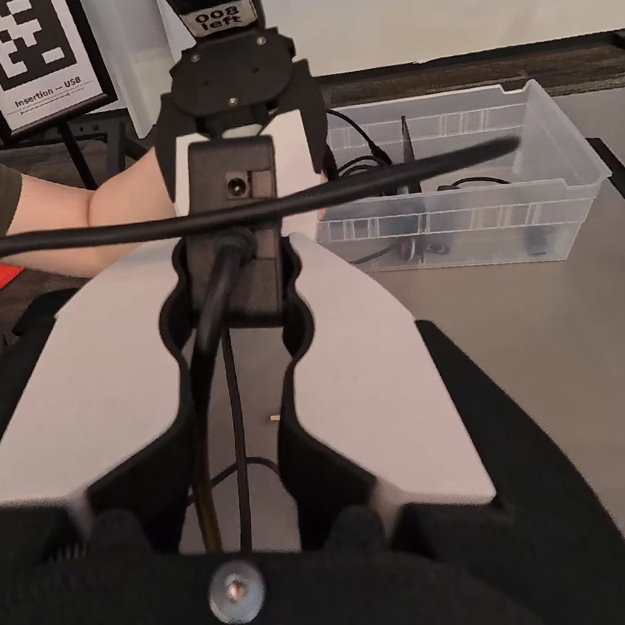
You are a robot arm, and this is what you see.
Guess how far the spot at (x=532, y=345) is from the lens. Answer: Approximately 17.2 in.
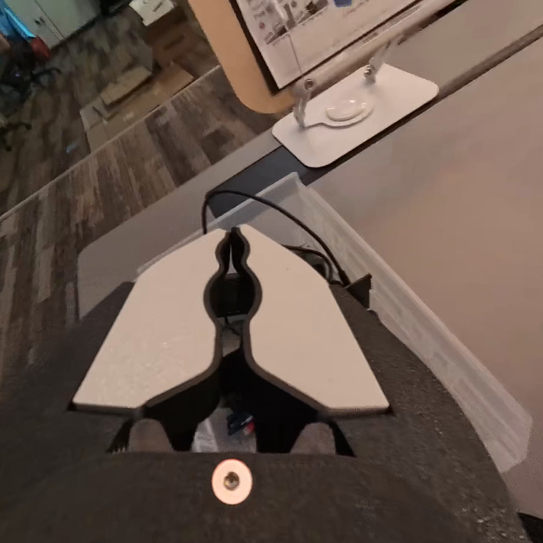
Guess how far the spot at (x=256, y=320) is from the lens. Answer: Approximately 3.3 in.
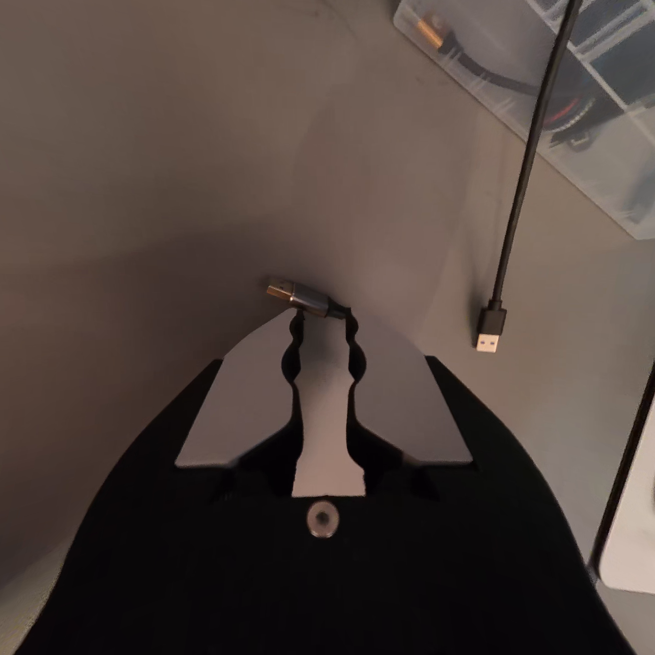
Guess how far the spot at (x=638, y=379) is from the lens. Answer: Approximately 10.1 in.
